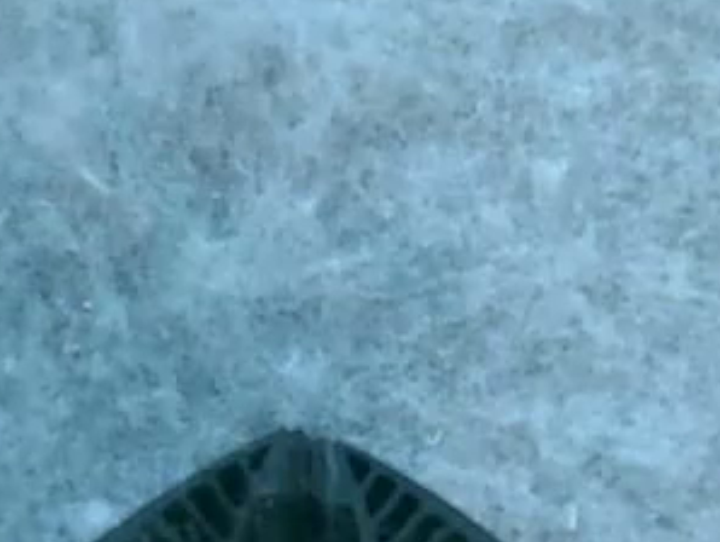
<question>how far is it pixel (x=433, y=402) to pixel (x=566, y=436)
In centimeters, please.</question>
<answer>About 1.6 cm</answer>
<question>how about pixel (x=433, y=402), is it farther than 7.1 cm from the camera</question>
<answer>Yes</answer>
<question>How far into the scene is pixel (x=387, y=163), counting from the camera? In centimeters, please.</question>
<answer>About 13.5 cm</answer>
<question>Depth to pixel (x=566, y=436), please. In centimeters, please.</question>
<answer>About 12.9 cm</answer>
